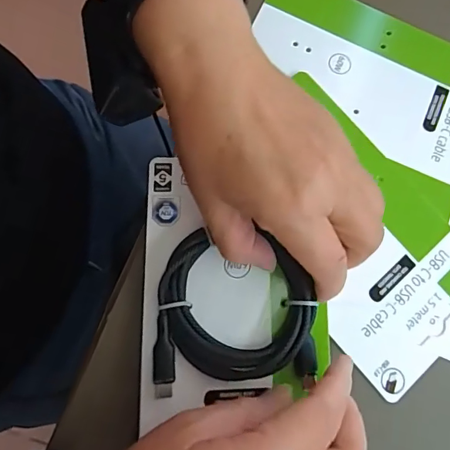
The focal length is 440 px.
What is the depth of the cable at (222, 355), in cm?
22.9
